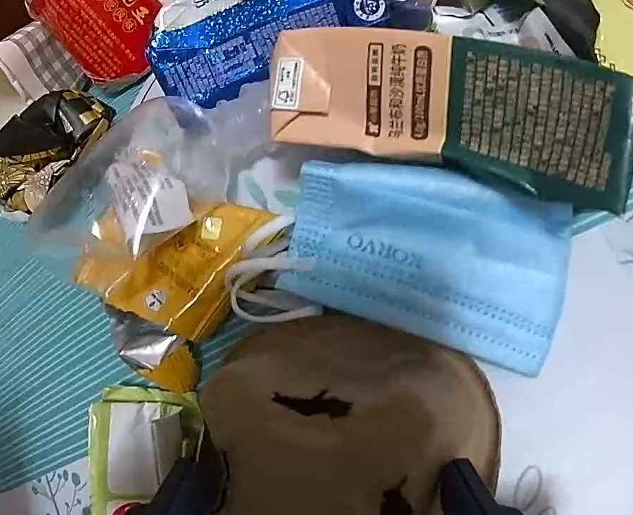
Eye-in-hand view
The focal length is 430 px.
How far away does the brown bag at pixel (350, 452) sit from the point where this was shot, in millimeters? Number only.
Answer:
95
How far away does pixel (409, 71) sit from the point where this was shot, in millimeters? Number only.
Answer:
105
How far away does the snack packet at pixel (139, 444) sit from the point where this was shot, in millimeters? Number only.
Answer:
136
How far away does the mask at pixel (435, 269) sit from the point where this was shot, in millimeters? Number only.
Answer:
121
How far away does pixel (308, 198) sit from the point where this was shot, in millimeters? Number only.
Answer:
127
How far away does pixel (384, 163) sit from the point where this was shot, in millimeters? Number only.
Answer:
123
